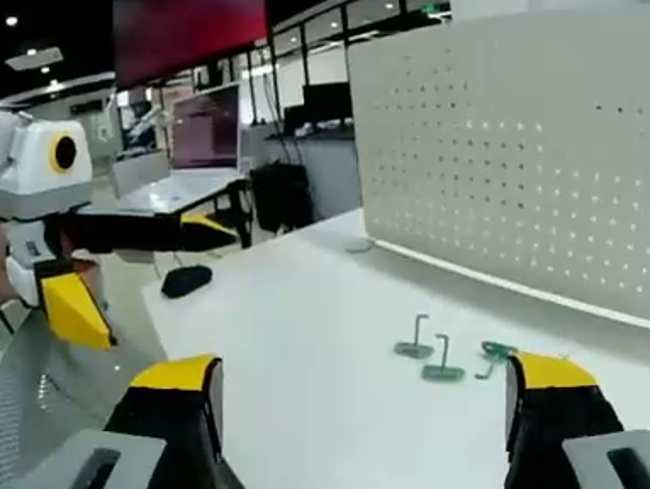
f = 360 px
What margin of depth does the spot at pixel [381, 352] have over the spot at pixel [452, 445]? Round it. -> The spot at pixel [381, 352] is 0.14 meters farther back.
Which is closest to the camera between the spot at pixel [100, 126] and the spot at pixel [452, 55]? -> The spot at pixel [452, 55], it seems.
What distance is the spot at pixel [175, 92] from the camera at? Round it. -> The spot at pixel [175, 92] sits about 4.83 meters away.
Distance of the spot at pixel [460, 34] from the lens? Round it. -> Looks like 0.38 meters.
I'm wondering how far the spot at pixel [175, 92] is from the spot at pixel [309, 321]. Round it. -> My estimate is 5.46 meters.
